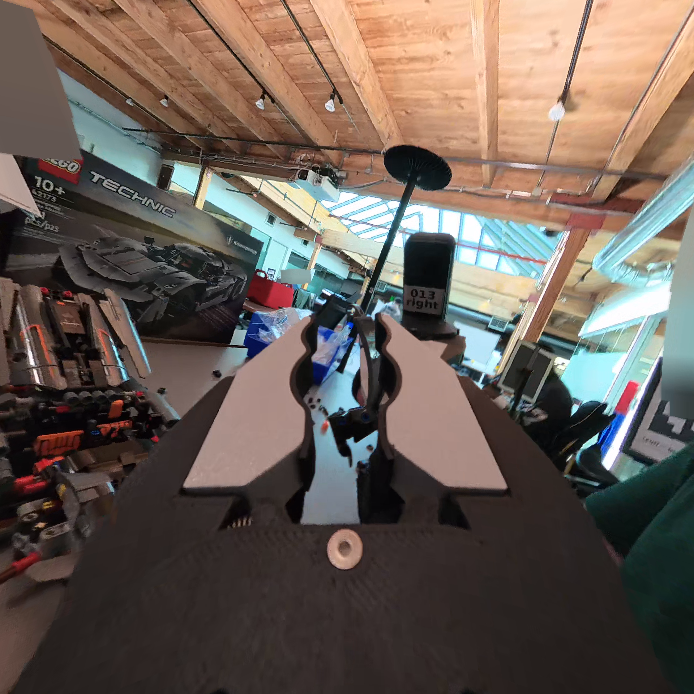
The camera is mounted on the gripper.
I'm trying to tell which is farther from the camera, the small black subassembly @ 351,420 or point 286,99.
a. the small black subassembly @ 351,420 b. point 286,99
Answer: b
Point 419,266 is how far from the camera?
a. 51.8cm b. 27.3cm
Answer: b
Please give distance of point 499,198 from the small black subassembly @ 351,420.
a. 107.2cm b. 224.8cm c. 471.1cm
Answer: c
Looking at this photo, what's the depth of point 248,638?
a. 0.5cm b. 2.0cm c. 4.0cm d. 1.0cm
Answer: c
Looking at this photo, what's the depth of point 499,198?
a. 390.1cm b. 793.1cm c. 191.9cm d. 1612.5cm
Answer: a
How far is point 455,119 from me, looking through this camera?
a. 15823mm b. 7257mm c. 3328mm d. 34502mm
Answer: c
